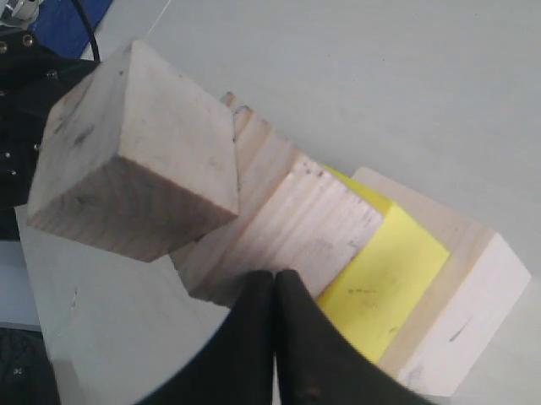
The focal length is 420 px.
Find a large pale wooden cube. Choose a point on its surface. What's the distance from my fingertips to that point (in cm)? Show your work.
Where the fingertips would meet: pixel (274, 303), depth ≈ 12.0 cm
Large pale wooden cube: pixel (136, 180), depth ≈ 9.9 cm
Forward = object depth − fingertip depth = 9.9 − 12.0 = -2.1 cm
Right of the fingertips ≈ -3.3 cm
Down from the fingertips ≈ -3.5 cm
Straight-line distance = √(forward² + right² + down²) = √((-2.1)² + (-3.3)² + (-3.5)²) = 5.2 cm
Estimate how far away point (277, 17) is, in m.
0.493
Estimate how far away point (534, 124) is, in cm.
26.1
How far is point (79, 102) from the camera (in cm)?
12.1
